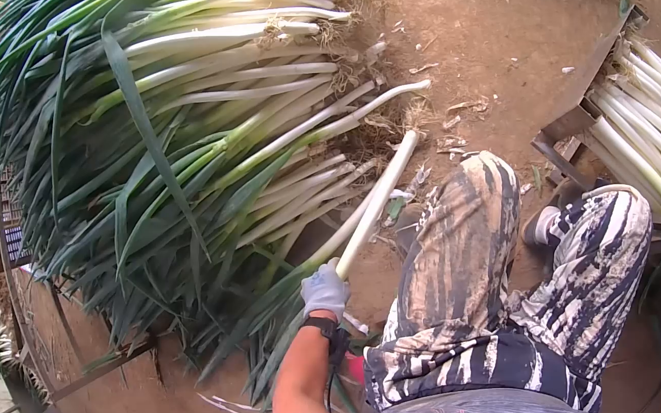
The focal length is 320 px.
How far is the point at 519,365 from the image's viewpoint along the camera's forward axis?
0.281 metres

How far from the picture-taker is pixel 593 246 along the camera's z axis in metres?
0.274

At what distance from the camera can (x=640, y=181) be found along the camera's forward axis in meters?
0.323

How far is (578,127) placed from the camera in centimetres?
37.3

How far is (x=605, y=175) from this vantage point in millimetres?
555

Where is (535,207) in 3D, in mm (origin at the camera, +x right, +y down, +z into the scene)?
(474, 3, 621)

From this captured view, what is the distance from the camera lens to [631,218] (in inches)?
9.04

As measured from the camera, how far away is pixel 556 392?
0.832ft

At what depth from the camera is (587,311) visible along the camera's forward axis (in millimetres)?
271

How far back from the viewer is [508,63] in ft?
2.071
